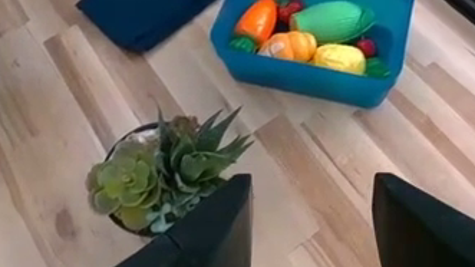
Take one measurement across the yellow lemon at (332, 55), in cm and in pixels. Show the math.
True span ≈ 5.1 cm
Endpoints: (314, 52), (365, 62)
Span in the image = √((365 - 314)² + (62 - 52)²) = 52 px
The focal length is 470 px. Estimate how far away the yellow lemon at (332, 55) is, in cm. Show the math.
Depth = focal length · true span / span in the image = 470 · 5.1 / 52 = 46.1 cm
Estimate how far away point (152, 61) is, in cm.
52.7
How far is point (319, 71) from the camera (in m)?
0.43
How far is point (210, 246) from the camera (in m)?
0.07
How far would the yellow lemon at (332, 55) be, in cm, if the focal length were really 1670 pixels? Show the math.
Depth = focal length · true span / span in the image = 1670 · 5.1 / 52 = 163.8 cm
